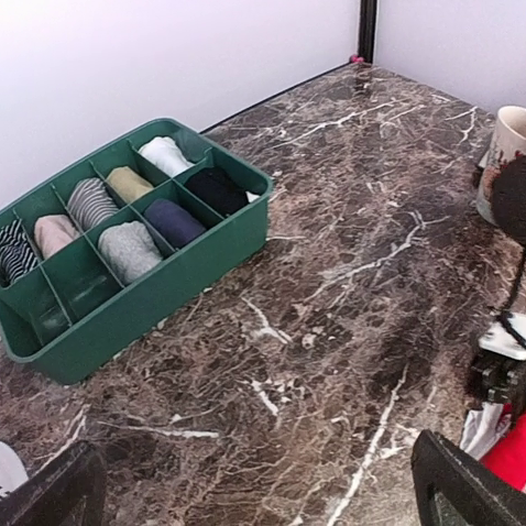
(1) Someone who gets it right says the light grey roll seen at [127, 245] is on which side of the gripper in the camera view, right or left?
(A) left
(B) right
Solution: A
(2) Would taping a card over the left half of the image leave the light grey roll mostly uncovered?
(A) no
(B) yes
Solution: A
